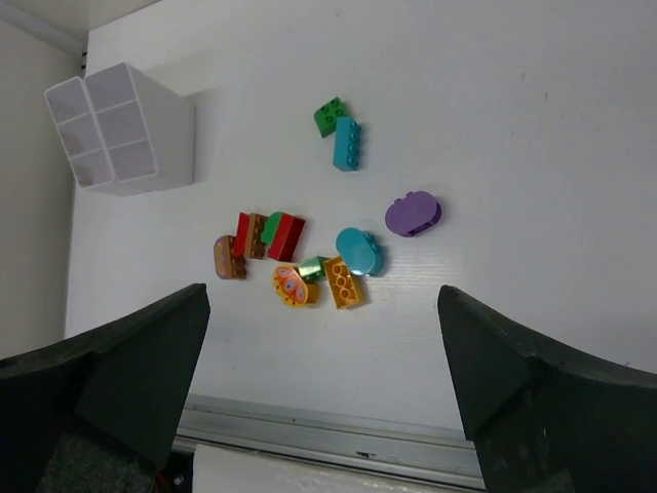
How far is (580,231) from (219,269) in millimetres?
454

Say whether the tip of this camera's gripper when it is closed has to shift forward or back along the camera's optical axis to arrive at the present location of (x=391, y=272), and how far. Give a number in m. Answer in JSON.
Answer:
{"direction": "forward", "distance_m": 0.351}

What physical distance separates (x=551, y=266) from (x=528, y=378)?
0.395 meters

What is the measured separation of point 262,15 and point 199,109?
0.180 meters

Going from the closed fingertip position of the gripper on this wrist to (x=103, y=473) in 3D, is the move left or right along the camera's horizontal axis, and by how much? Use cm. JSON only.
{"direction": "left", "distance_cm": 4.5}

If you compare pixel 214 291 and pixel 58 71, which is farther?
pixel 58 71

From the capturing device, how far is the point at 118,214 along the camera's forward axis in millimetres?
728

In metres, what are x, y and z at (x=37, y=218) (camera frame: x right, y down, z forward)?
(-0.583, -0.049, 0.774)

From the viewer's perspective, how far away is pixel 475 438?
11.0cm

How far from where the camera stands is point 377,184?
1.711 ft

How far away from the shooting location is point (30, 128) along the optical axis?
2.555 feet

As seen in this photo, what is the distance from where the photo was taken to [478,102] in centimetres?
47.8

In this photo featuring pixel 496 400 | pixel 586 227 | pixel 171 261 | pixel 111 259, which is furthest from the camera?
pixel 111 259

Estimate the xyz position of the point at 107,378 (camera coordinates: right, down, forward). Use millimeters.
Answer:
(-50, 29, 86)

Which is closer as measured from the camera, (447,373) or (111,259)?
(447,373)

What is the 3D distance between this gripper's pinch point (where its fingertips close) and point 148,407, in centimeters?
6.7

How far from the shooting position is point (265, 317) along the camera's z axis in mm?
572

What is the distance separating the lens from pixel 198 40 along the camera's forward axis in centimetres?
68.9

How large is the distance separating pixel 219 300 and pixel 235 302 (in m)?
0.032

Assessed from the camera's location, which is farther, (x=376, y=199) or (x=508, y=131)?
(x=376, y=199)

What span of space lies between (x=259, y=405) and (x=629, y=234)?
1.622 feet

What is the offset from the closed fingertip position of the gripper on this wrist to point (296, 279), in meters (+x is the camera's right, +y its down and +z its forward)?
(-0.047, 0.028, 0.371)

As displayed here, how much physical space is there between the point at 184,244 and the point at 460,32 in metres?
0.505

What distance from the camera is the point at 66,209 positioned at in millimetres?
824

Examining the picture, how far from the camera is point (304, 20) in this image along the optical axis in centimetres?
60.0

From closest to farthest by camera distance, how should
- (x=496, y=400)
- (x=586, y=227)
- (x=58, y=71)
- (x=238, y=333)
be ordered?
(x=496, y=400)
(x=586, y=227)
(x=238, y=333)
(x=58, y=71)

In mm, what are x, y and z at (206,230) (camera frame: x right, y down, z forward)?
(-206, -21, 635)
